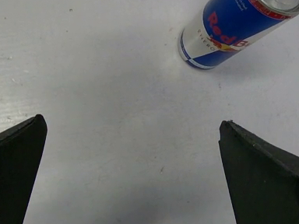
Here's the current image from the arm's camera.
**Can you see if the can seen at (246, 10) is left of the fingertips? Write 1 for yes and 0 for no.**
0

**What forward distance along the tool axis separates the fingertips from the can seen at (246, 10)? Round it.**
4 in or so.

